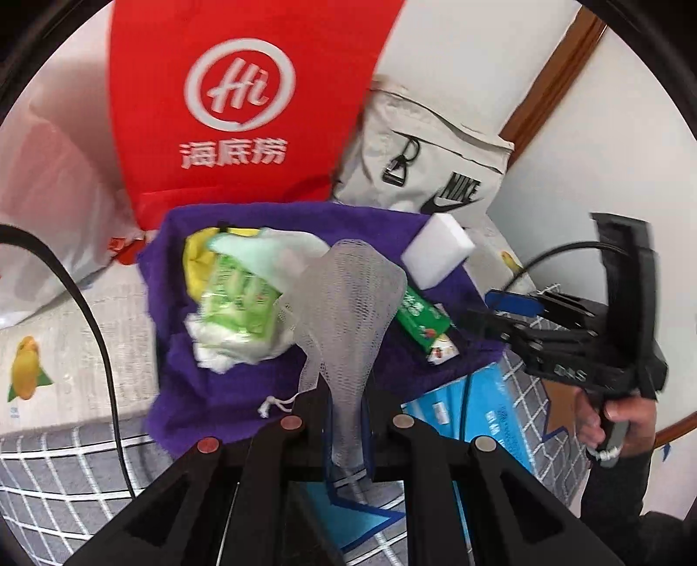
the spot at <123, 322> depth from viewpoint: 18.1 centimetres
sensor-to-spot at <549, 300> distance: 19.0 centimetres
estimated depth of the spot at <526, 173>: 50.2 centimetres
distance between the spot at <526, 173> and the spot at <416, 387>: 63.5 centimetres
